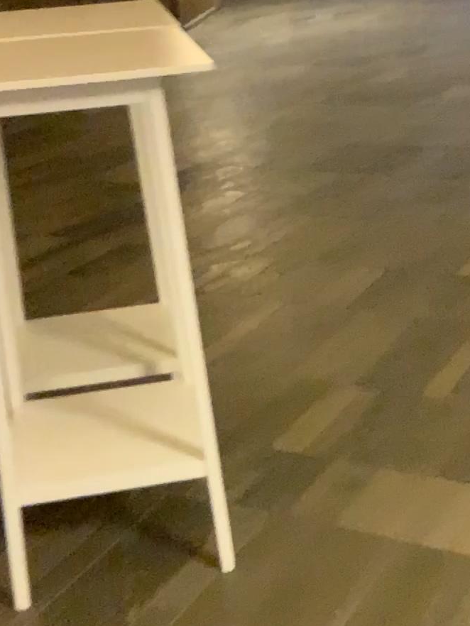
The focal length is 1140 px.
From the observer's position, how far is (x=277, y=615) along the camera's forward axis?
247 centimetres

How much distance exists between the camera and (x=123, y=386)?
2.98 metres

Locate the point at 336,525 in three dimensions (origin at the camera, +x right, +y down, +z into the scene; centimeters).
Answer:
(25, 52, 279)

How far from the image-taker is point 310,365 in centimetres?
369

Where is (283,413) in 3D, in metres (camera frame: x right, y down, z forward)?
(0.15, 0.30, 3.39)

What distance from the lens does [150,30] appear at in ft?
8.15

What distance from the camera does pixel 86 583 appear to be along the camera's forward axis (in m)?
2.66

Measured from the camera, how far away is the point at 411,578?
255cm

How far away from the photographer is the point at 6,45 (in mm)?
2497

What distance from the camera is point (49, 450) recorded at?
267 cm

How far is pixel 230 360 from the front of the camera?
3.78 m
